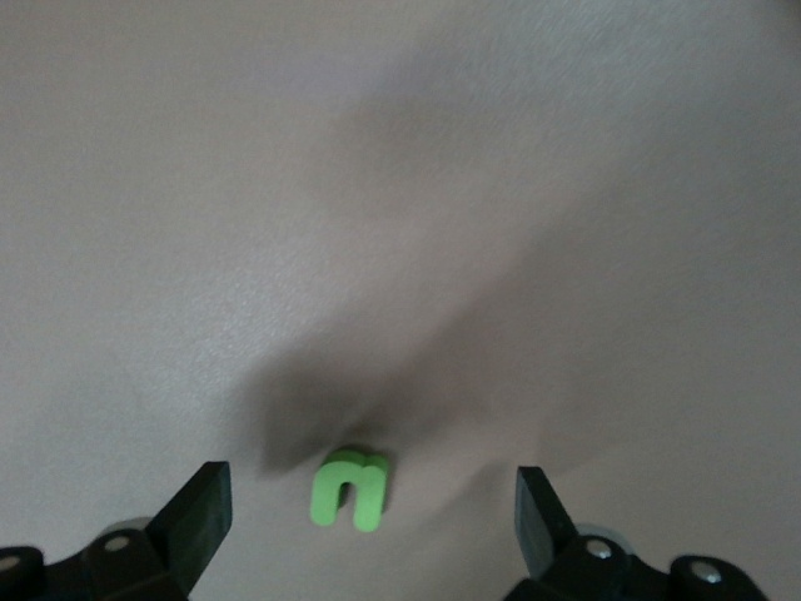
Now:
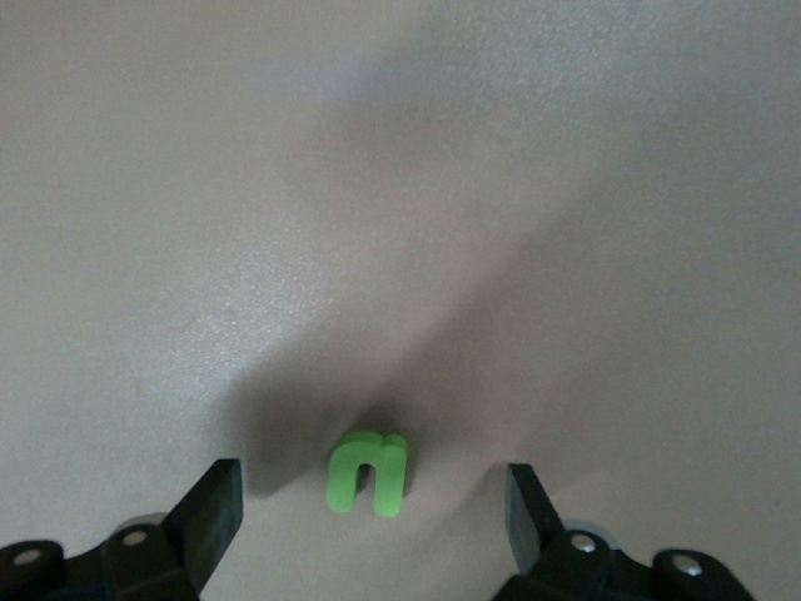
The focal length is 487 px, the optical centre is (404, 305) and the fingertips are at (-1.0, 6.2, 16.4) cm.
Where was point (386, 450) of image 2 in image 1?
[366, 470]
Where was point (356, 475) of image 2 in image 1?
[337, 492]
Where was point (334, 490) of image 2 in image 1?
[317, 504]
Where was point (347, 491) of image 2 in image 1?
[329, 506]
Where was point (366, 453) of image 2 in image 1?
[348, 473]
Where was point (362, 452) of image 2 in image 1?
[344, 471]
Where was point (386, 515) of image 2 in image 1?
[365, 529]
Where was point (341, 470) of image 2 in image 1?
[323, 487]
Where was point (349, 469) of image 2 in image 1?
[331, 486]
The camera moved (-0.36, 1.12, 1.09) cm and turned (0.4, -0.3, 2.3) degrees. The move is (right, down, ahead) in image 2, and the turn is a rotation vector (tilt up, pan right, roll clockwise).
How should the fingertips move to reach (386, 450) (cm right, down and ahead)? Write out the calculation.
In image 1: (366, 470)
Lens distortion: small
With the camera's turn undone = (366, 470) rotated by (-0.4, 0.3, -2.3) degrees = (375, 475)
Parallax in y = 475 - 450 = 25 px
Pixels from centre = 475 - 305 = 170 px
Depth = (focal length · move down - pixels from centre · move ahead) / parallax = (487 · 1.12 - 170 · 1.09) / 25 = (545.44 - 185.3) / 25 = 360.14 / 25 = 14.4 cm
Right of the camera = (x - centre x) · depth / focal length = (386 - 404) · 14.4 / 487 = -0.5 cm
Down from the camera = (y - centre y) · depth / focal length = (450 - 305) · 14.4 / 487 = 4.3 cm
Offset = (right, down, depth) - fingertips = (-0.5, 4.3, 14.4) - (-1.0, 6.2, 16.4) = (0.5, -1.9, -2.0) cm
Would the fingertips close on that exact spot? no
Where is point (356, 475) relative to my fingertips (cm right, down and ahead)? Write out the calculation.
In image 1: (337, 492)
Lens distortion: small
With the camera's turn undone = (337, 492) rotated by (-0.4, 0.3, -2.3) degrees = (347, 498)
Parallax in y = 498 - 475 = 23 px
Pixels from centre = 498 - 305 = 193 px
Depth = (focal length · move down - pixels from centre · move ahead) / parallax = (487 · 1.12 - 193 · 1.09) / 23 = (545.44 - 210.37) / 23 = 335.07 / 23 = 14.6 cm
Right of the camera = (x - centre x) · depth / focal length = (356 - 404) · 14.6 / 487 = -1.4 cm
Down from the camera = (y - centre y) · depth / focal length = (475 - 305) · 14.6 / 487 = 5.1 cm
Offset = (right, down, depth) - fingertips = (-1.4, 5.1, 14.6) - (-1.0, 6.2, 16.4) = (-0.4, -1.1, -1.8) cm
Would the fingertips close on that exact spot? maybe
